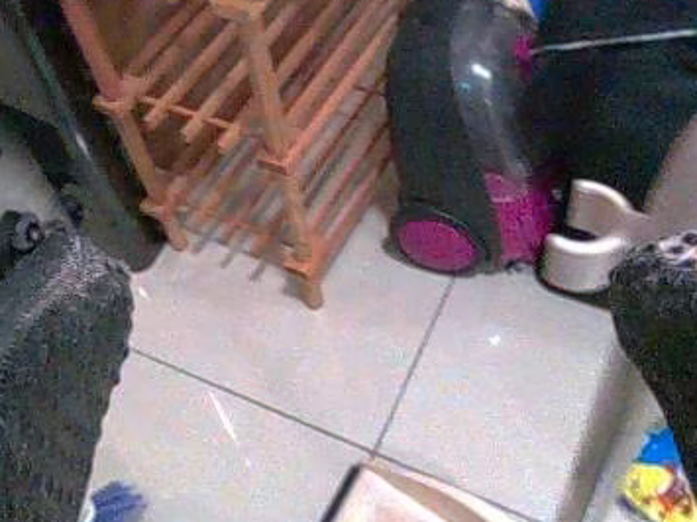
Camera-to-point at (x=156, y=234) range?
0.999 m.
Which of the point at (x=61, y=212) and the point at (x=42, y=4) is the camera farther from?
The point at (x=61, y=212).
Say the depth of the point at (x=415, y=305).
0.937 m.
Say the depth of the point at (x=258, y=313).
0.956 m.
